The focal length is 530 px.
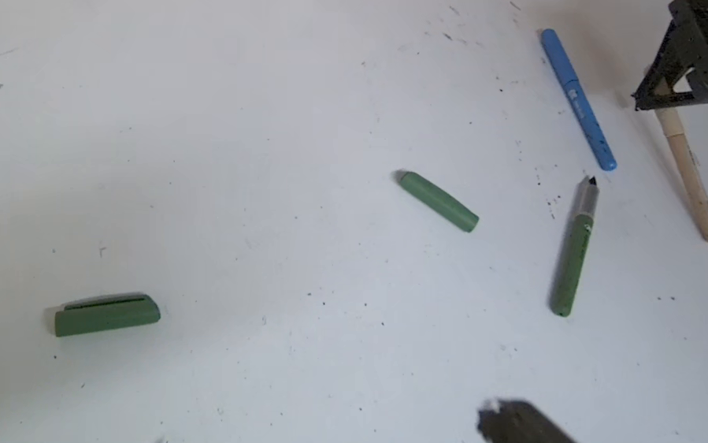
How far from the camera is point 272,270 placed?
0.34 m

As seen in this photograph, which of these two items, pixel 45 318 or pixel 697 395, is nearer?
pixel 45 318

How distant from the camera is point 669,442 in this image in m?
0.40

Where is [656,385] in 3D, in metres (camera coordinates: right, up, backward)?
(0.184, -0.092, -0.410)

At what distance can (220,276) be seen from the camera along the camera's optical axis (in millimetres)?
330

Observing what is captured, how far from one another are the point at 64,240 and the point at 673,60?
0.46 meters

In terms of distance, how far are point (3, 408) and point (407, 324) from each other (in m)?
0.24

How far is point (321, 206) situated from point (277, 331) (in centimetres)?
8.9

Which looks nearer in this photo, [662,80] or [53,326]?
[53,326]

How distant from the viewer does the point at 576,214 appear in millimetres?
448

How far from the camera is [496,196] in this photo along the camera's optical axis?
0.43m

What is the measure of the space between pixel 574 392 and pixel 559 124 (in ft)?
0.68

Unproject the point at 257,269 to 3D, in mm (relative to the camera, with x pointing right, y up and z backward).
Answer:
(-64, -28, -341)

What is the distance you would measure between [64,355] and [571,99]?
44.6 centimetres

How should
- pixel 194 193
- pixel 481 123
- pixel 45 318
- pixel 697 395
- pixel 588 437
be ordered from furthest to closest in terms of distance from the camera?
1. pixel 481 123
2. pixel 697 395
3. pixel 588 437
4. pixel 194 193
5. pixel 45 318

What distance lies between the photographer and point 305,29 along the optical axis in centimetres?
44.4

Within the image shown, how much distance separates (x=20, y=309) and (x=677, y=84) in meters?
0.55

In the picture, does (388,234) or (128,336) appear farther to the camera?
(388,234)

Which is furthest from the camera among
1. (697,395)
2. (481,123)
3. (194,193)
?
(481,123)

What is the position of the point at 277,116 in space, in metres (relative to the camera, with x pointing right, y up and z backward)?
(-0.060, 0.076, -0.396)

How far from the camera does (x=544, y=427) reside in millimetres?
98

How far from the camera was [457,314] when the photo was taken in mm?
380

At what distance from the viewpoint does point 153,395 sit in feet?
0.95
